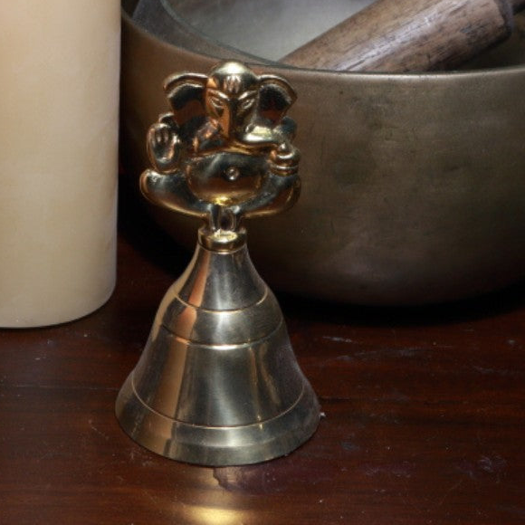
Question: What's the end-to-end length of the brass bell? Answer in a sentence.
Answer: The overall length of the brass bell works out to 4.9 inches.

Question: Give your best guess for how wide the bell body is. Answer in a sentence.
Answer: A gripper closing on the bell body needs an opening of about 2.8 inches.

Question: Let me know the depth of the bell body. Answer in a sentence.
Answer: The camera depth at the bell body is 30.5 inches.

Question: Give the 3D distance separating the ganesh figure at (224, 147) and the brass bell at (219, 292). Answer in a sentence.
Answer: A string stretched from the ganesh figure at (224, 147) to the brass bell at (219, 292) would measure 1.8 inches.

Question: Could you estimate how far the brass bell is from the camera? Answer in a sentence.
Answer: The depth of the brass bell is 30.6 inches.

Question: Ignore everything else; how wide is the ganesh figure? Answer in a sentence.
Answer: Side to side, the width of the ganesh figure is about 1.8 inches.

Question: In this picture, how far from the camera is the ganesh figure? Answer in a sentence.
Answer: From where the picture was taken, the ganesh figure is about 30.1 inches away.

